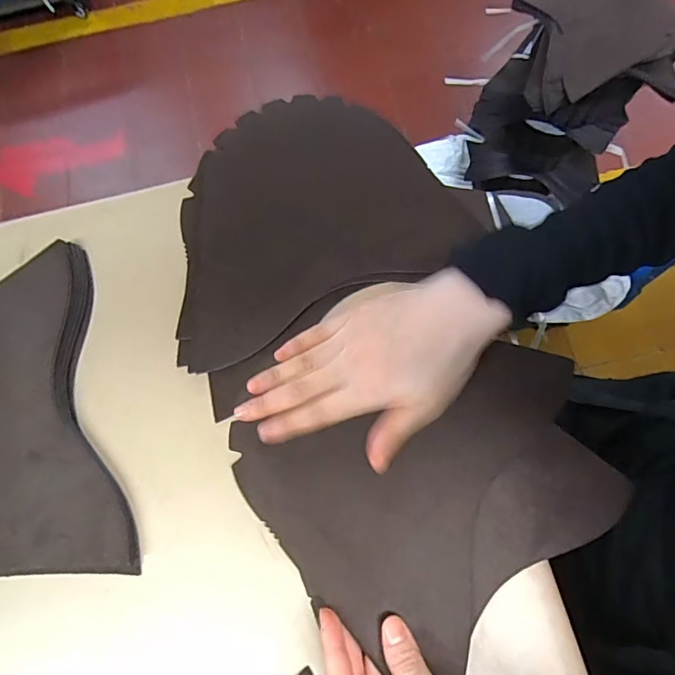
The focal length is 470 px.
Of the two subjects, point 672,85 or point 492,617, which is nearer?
point 492,617

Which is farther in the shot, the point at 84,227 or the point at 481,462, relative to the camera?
the point at 84,227

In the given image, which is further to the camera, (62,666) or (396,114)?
(396,114)

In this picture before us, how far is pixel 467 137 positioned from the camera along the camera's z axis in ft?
3.44

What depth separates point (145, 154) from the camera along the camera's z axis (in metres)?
1.38

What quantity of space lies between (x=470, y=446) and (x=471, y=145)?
3.028 ft

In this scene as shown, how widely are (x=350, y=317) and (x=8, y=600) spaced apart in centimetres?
28.9

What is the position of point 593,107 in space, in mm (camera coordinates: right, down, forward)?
(447, -401, 820)

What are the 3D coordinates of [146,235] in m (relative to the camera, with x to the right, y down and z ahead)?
(-0.159, -0.085, 0.392)

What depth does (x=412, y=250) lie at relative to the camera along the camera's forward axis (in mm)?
354

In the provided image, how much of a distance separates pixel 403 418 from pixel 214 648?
185mm

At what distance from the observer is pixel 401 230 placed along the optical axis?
35.8 cm

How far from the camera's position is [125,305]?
1.218 feet

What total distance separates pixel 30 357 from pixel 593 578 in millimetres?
475

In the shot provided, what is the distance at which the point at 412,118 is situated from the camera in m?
1.35

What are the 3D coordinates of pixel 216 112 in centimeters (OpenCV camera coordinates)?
(-37.5, -69.9, 146.3)

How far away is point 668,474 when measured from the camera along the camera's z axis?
0.36m

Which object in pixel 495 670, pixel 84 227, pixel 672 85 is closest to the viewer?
pixel 495 670

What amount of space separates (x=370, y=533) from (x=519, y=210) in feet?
2.33

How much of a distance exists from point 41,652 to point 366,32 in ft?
5.70

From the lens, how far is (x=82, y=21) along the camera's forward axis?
145.2 cm

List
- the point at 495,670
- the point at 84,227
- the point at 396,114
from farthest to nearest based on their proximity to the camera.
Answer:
the point at 396,114
the point at 84,227
the point at 495,670

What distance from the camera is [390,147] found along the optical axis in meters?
0.38
